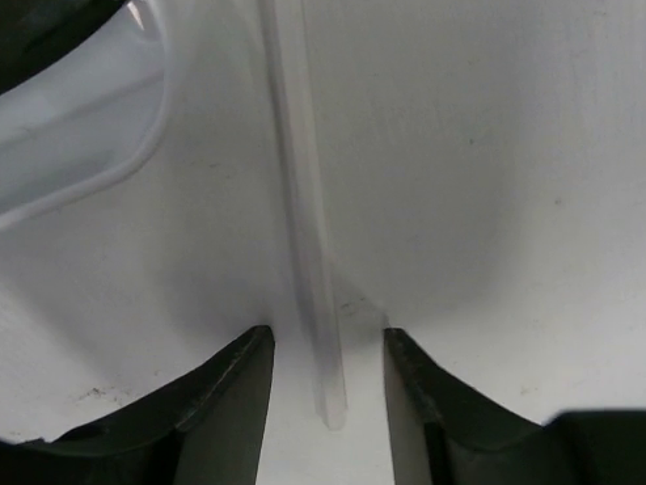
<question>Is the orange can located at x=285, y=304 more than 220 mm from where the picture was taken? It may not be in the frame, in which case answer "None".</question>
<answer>None</answer>
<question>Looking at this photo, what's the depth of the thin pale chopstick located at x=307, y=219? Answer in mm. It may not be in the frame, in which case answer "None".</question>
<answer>128 mm</answer>
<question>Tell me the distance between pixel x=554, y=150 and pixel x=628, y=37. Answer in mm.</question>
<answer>27 mm</answer>
